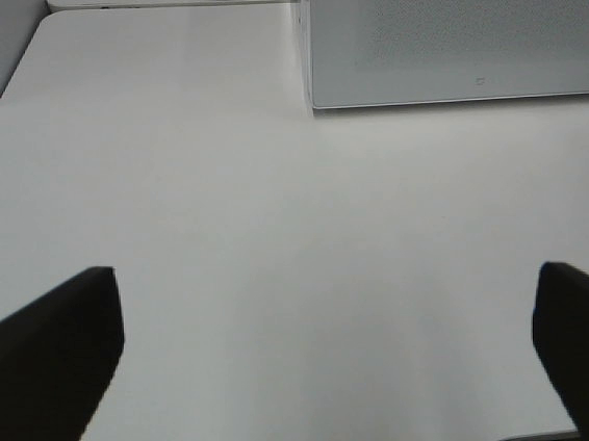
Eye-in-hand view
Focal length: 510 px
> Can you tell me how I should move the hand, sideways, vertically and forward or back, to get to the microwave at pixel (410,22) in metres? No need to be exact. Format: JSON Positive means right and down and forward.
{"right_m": 0.07, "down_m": -0.03, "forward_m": 0.34}
